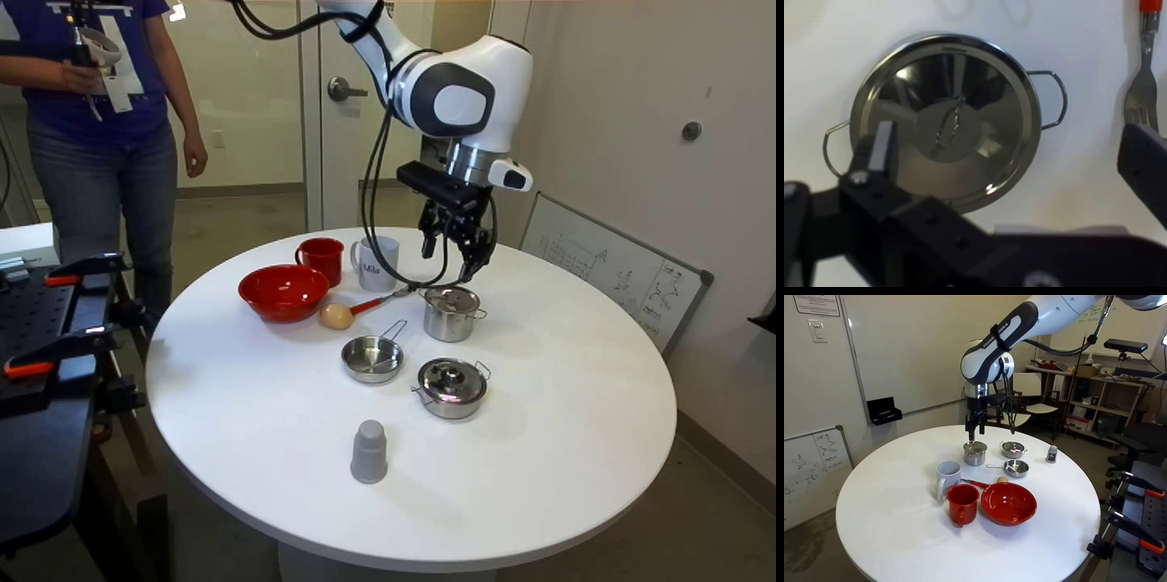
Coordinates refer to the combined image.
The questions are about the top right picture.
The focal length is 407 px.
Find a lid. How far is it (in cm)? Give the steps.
Position in the image: (919, 83)
Edges: (867, 77), (1034, 157)
Span in pixels = √((1034 − 867)² + (157 − 77)²) = 185 px
True span ≈ 10.2 cm
Depth = focal length × true span ÷ span in pixels = 407 × 10.2 ÷ 185 = 22.4 cm
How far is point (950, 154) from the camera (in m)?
0.225
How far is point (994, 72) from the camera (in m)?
0.215
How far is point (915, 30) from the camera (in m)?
0.262
